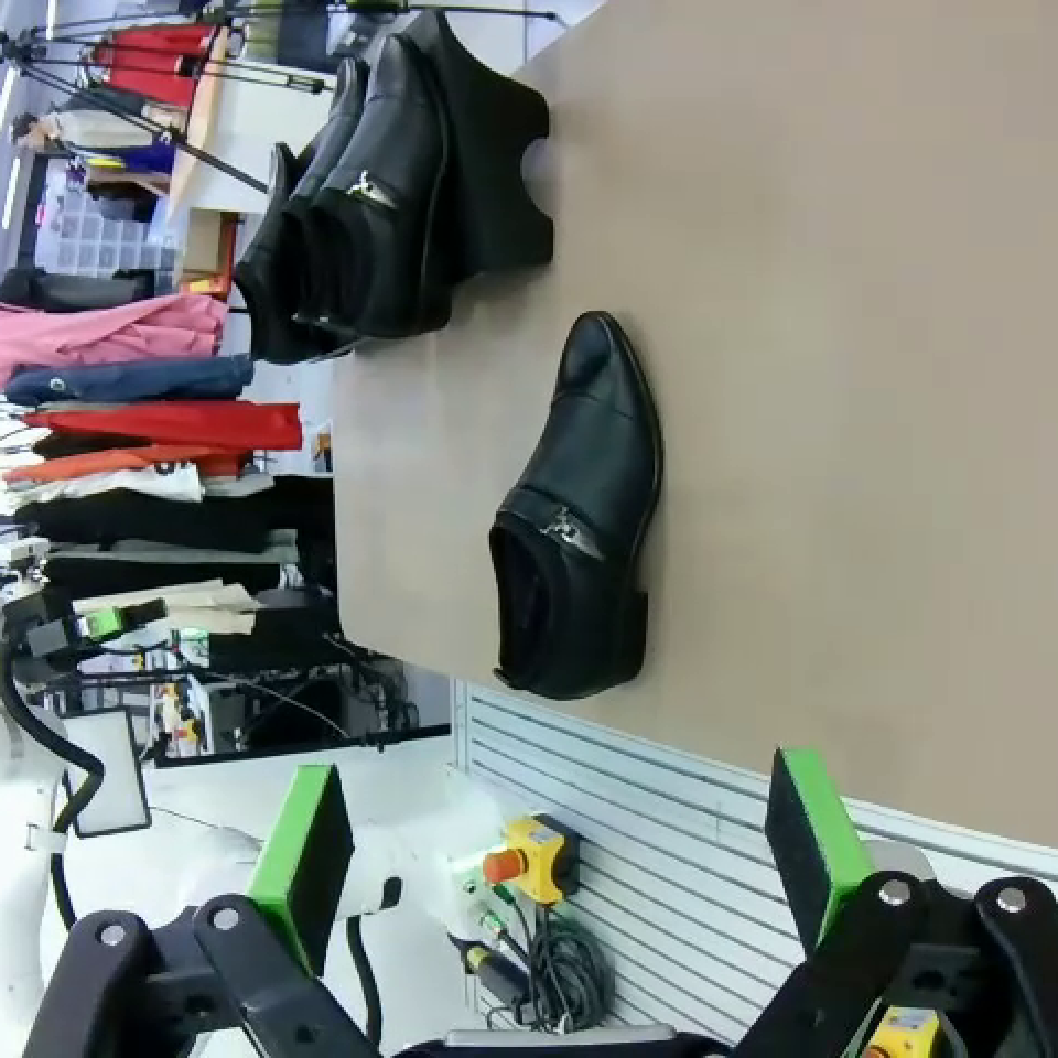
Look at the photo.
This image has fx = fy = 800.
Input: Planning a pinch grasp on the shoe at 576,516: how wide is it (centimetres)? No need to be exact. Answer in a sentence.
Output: The width of the shoe at 576,516 is 10cm.
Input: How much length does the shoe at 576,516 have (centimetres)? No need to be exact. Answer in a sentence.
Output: The maximum extent of the shoe at 576,516 is roughly 27cm.
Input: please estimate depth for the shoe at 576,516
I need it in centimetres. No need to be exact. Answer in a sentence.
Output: The z-distance from the camera to the shoe at 576,516 is 53cm.
